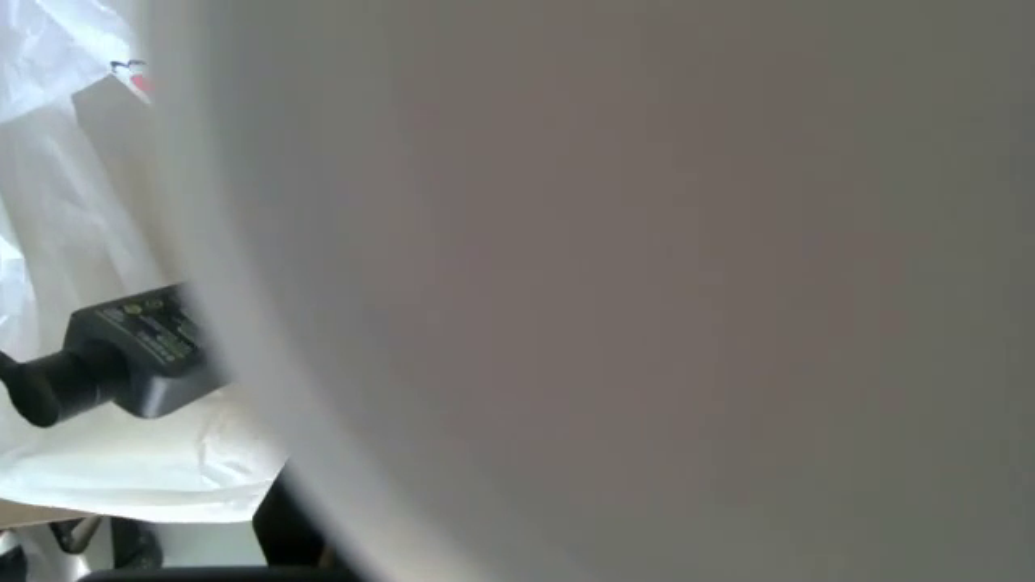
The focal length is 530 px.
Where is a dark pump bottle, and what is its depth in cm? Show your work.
Location: (131, 361)
Opposite edges: (80, 311), (124, 410)
Span in the image = √((124 − 80)² + (410 − 311)²) = 108 px
Actual span ≈ 5.5 cm
Depth = focal length × actual span ÷ span in the image = 530 × 5.5 ÷ 108 = 27.0 cm
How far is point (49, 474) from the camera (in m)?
0.30
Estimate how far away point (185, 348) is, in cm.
27.5
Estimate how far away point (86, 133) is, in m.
0.29
